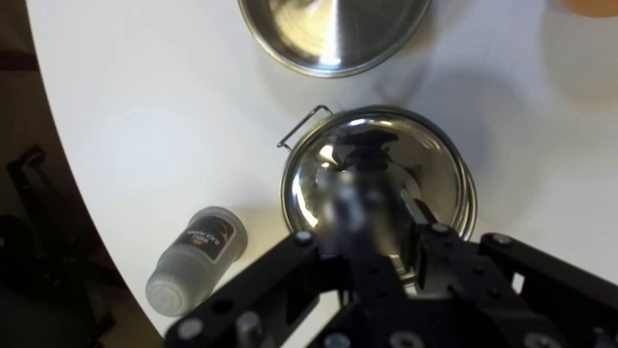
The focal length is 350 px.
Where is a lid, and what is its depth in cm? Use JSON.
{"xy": [372, 138], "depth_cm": 17.5}
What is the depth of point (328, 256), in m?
0.119
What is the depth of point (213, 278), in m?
0.219
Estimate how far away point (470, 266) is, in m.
0.101
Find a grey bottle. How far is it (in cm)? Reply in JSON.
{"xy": [196, 260], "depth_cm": 21.2}
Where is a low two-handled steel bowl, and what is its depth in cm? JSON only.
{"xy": [329, 37], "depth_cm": 19.3}
